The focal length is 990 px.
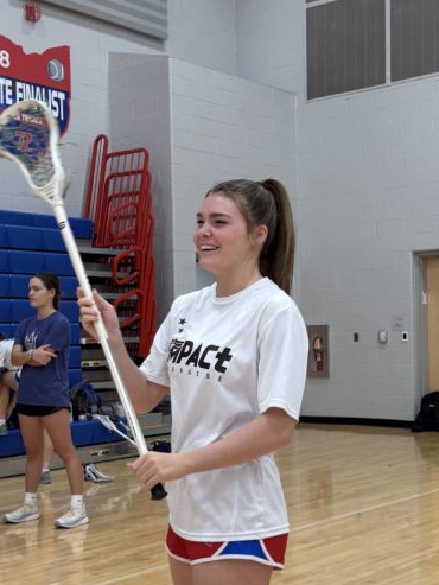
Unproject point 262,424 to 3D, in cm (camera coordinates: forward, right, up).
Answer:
(206, 9, -28)

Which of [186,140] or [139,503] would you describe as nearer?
[139,503]

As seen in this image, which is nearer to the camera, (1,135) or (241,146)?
(1,135)

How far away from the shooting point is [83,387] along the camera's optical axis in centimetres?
962

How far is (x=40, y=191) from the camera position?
10.2 feet

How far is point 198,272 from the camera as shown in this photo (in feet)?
40.2

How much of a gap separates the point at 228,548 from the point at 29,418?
445 centimetres

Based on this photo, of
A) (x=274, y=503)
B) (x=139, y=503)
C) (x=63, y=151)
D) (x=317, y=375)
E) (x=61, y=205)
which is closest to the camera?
(x=274, y=503)

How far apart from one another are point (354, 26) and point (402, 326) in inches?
156

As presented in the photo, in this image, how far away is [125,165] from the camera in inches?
471

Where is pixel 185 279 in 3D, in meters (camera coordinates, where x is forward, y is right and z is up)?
(11.81, -0.41, 0.15)

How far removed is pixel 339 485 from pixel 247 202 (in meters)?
6.06

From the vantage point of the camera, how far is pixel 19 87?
11.0m

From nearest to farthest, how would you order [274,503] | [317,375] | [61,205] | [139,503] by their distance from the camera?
1. [274,503]
2. [61,205]
3. [139,503]
4. [317,375]

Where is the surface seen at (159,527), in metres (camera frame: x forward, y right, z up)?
(6.43, -0.40, -1.55)

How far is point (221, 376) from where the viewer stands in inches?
85.8

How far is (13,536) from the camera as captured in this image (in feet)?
20.2

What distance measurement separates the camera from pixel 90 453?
31.3 feet

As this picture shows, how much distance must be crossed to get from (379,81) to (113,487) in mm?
7053

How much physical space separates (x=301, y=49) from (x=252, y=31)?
0.93 m

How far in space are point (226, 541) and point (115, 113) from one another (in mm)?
10407

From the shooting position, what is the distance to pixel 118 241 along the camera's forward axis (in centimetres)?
1180
